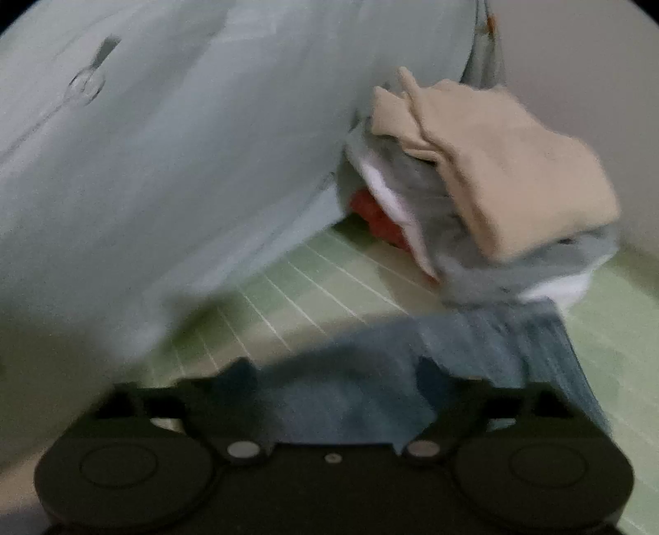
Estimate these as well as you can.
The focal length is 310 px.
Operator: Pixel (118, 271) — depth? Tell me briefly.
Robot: From where the picture was taken, pixel (118, 271) is about 24 cm away.
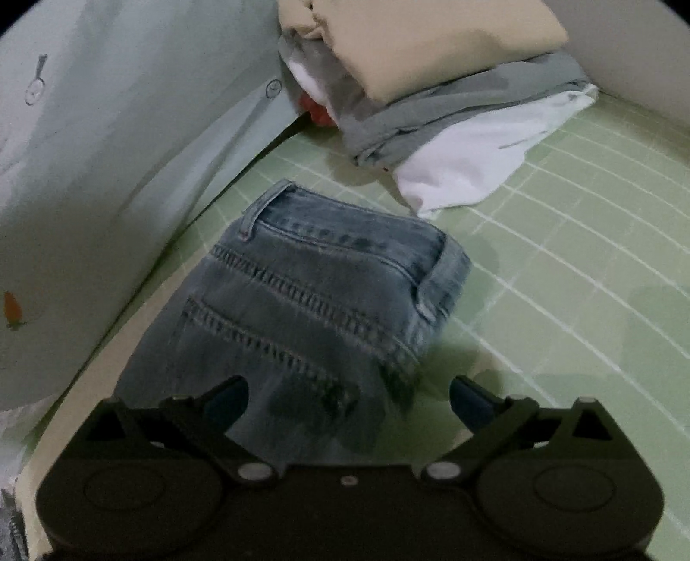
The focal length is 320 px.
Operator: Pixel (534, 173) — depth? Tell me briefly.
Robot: From where the picture was taken, pixel (534, 173) is about 21 cm away.
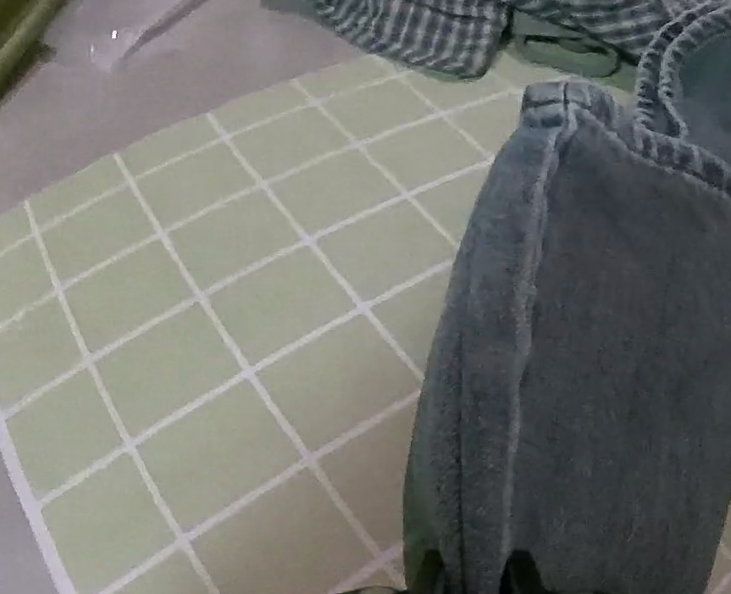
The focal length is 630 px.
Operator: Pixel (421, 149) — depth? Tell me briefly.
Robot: From where the picture was taken, pixel (421, 149) is about 28 cm away.
